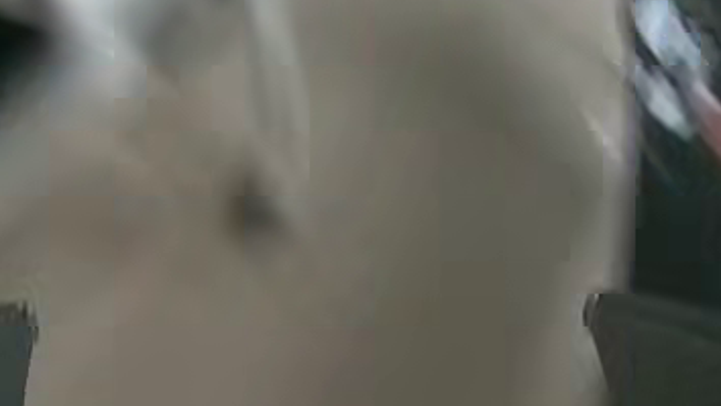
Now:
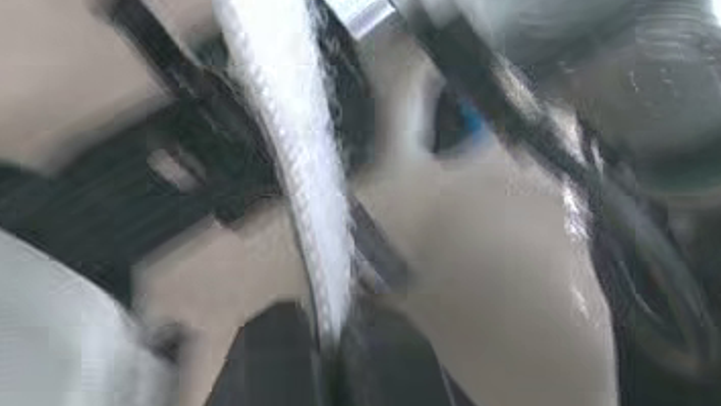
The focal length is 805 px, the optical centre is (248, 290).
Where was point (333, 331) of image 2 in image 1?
moved
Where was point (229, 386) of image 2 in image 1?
on the gripper
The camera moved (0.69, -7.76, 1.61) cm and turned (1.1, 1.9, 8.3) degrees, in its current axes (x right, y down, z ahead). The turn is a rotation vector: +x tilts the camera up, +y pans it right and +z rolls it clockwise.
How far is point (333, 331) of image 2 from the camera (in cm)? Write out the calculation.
In image 1: it moved, so can't triangulate
Depth by eye ≈ 7.8 cm
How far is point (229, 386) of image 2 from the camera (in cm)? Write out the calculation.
In image 1: it moves with the camera, so can't triangulate
Depth by eye ≈ 7.2 cm
